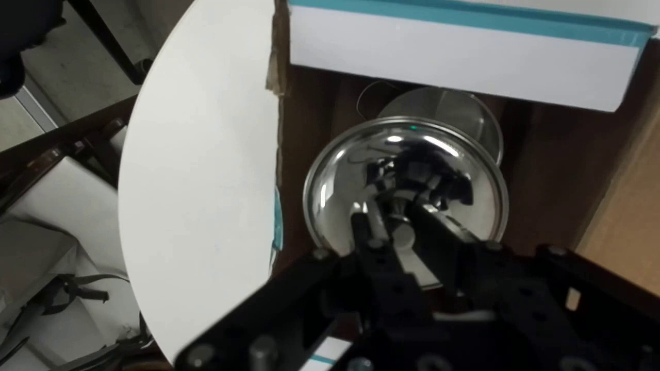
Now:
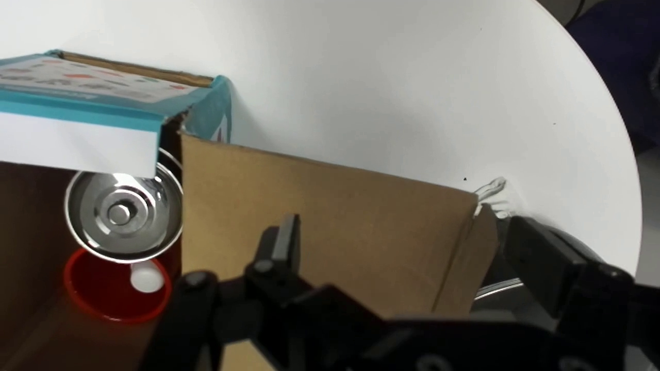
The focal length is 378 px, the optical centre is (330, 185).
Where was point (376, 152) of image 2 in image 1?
out of view
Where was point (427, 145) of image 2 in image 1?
out of view
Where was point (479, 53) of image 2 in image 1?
out of view
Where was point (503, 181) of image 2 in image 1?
out of view
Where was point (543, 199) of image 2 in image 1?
out of view
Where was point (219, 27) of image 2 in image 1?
out of view
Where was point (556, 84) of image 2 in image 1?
out of view
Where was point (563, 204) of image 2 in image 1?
out of view
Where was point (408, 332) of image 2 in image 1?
on the gripper
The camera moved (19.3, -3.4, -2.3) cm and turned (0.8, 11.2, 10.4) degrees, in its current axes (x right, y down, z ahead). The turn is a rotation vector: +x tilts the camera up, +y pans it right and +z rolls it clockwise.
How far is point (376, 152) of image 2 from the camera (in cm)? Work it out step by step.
Match in image 1: out of view, so can't triangulate
Estimated depth ≈ 40.0 cm
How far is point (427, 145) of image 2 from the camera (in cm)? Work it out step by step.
Match in image 1: out of view, so can't triangulate
Estimated depth ≈ 40.0 cm
